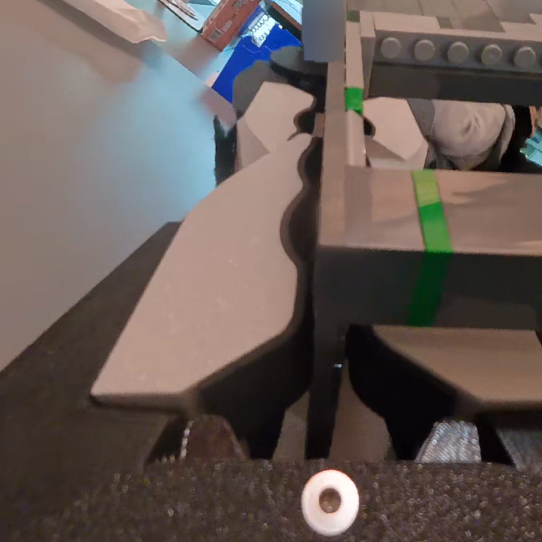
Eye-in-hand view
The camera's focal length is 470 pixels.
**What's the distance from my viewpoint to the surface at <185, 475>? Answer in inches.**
Depth: 2.3 inches.

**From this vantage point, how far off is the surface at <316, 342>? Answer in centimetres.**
Estimated at 7.3 centimetres.

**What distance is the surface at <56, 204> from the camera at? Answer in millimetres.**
Around 297 millimetres.

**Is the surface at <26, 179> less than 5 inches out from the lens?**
nope

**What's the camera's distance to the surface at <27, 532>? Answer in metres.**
0.056 metres or so.

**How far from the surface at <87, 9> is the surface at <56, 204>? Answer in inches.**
Around 12.9 inches.

